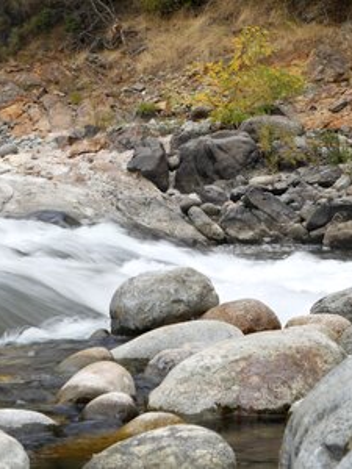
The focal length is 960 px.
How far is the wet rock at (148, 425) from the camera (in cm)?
494.9
